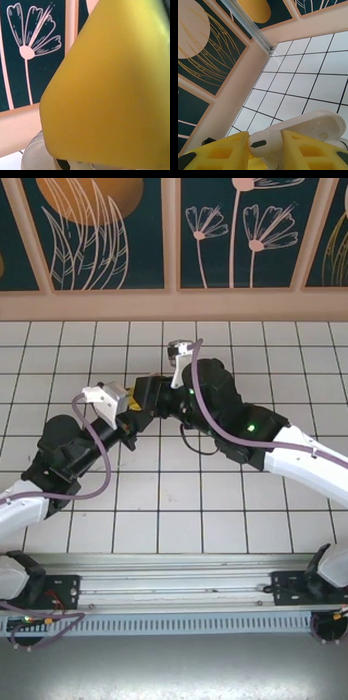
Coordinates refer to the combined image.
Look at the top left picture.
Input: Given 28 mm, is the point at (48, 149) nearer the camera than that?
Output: No.
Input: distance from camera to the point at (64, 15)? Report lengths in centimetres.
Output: I'd estimate 65.9 cm.
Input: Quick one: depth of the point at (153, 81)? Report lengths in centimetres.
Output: Depth: 3.4 cm.
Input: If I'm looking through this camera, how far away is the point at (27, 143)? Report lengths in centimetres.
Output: That's 66.5 cm.
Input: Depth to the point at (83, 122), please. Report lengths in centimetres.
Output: Its depth is about 4.7 cm.
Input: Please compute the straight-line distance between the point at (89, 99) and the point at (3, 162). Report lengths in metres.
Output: Straight line: 0.600 m.
